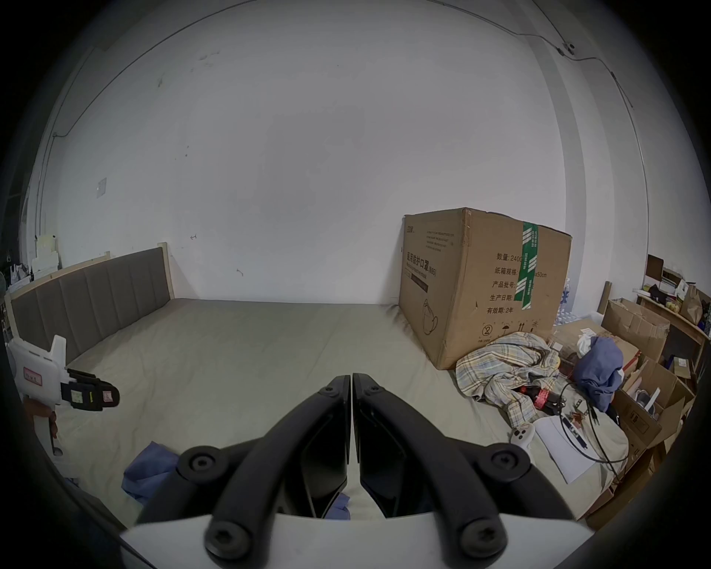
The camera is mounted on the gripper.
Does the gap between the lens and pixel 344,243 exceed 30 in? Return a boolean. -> true
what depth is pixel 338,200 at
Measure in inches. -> 40.9
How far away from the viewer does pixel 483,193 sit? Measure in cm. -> 104.5
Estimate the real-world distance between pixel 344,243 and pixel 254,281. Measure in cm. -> 55.9
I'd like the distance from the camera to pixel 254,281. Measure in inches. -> 44.5
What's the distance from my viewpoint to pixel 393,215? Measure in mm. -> 1075
